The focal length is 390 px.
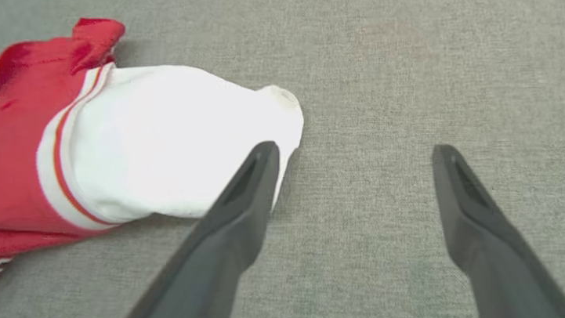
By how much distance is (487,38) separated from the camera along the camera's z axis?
207 mm

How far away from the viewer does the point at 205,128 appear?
0.593 feet

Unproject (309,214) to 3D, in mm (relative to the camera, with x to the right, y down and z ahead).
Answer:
(14, 27, 193)

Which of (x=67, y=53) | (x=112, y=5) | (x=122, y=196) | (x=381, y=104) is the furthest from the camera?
(x=112, y=5)

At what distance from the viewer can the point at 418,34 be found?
0.219 meters

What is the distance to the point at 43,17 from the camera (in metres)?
0.312

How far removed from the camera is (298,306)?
0.181 meters

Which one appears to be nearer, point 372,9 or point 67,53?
point 372,9

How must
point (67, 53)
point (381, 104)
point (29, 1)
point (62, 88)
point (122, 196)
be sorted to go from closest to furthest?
point (122, 196), point (381, 104), point (62, 88), point (67, 53), point (29, 1)

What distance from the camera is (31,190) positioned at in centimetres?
18.9

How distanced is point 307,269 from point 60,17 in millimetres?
268

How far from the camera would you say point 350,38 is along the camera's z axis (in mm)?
230

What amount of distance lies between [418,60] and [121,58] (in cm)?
19.5

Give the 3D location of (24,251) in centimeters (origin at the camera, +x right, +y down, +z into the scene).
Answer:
(-12.6, 4.5, 21.2)

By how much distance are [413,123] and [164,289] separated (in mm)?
162

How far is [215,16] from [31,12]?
162 mm

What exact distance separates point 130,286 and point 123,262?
1.3cm

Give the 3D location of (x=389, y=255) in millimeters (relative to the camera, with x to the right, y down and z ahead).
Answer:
(49, 44, 176)

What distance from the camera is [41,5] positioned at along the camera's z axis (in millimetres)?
322

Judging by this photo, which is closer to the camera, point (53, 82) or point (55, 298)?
point (55, 298)

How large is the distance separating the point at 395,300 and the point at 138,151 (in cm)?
13.3

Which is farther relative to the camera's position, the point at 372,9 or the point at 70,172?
the point at 372,9

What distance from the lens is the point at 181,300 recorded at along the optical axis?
0.066 m
